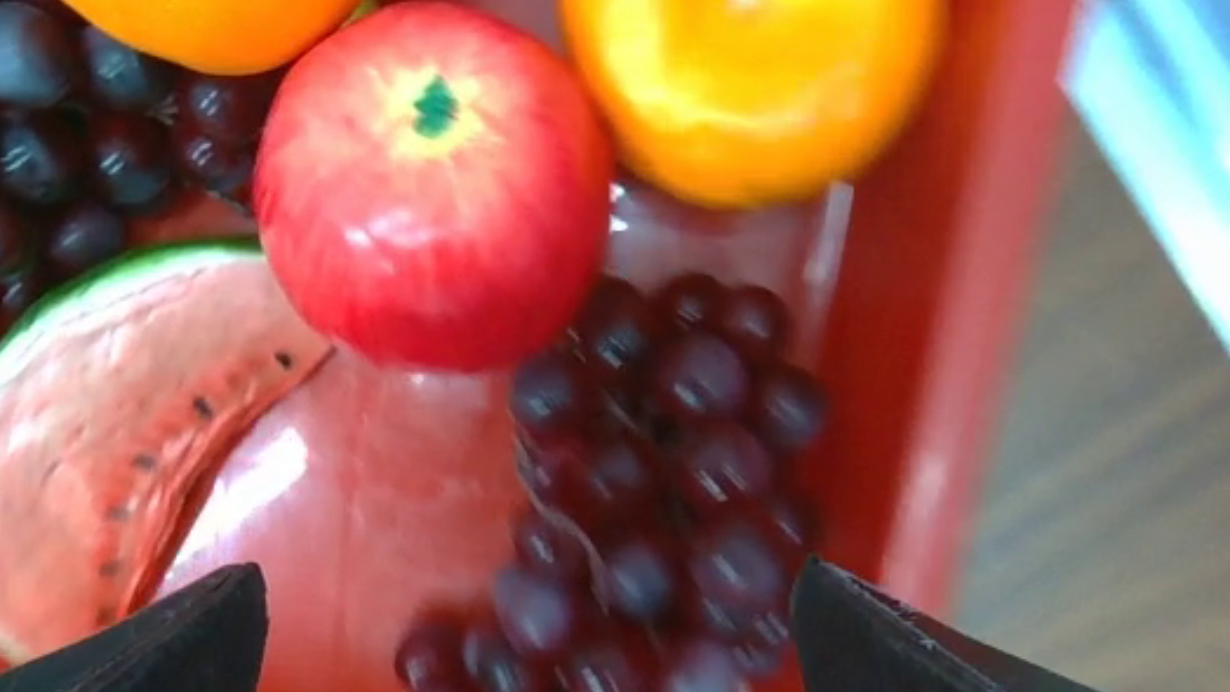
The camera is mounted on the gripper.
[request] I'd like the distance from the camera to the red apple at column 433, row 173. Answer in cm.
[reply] 17
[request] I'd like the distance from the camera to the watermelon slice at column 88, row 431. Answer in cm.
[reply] 24
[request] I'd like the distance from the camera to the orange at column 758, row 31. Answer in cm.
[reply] 18
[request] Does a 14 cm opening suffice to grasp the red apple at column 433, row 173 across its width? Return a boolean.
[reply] true
